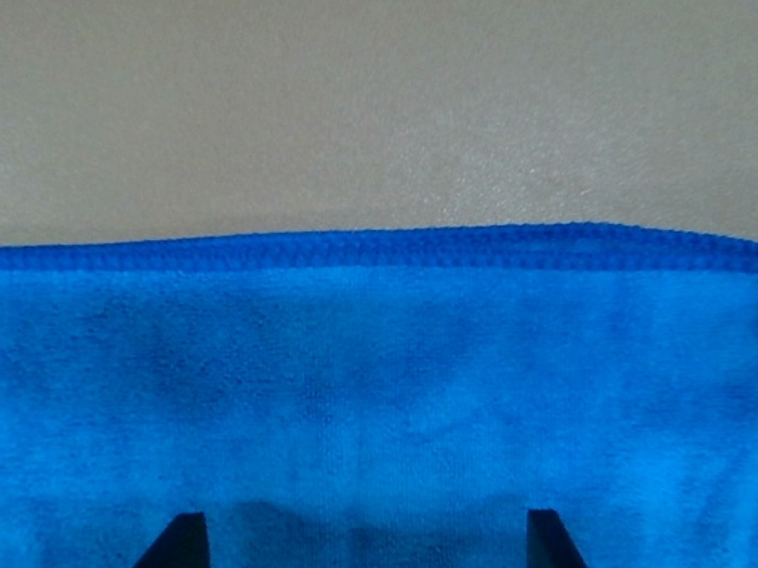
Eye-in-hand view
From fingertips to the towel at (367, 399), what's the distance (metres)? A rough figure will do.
About 0.04 metres from the towel at (367, 399).
